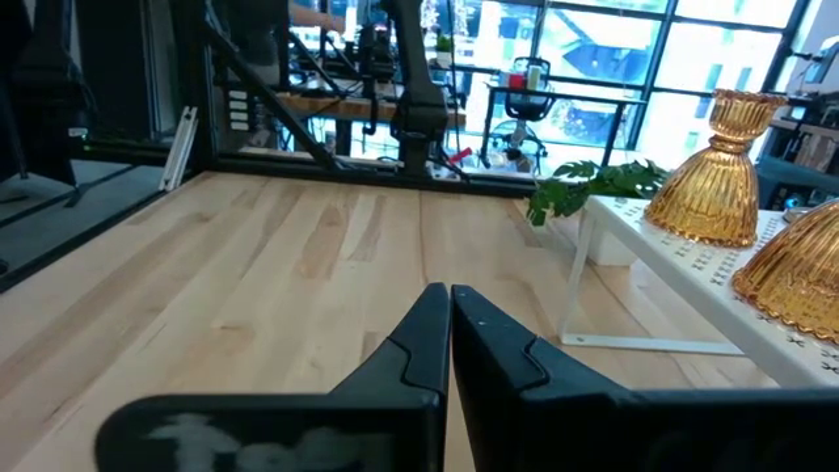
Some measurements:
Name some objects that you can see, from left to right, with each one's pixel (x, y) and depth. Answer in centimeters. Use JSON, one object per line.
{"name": "black office chair", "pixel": [523, 146], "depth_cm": 344.4}
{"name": "green potted plant", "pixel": [570, 185], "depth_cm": 54.1}
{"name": "amber glass goblet", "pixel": [711, 198], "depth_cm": 26.3}

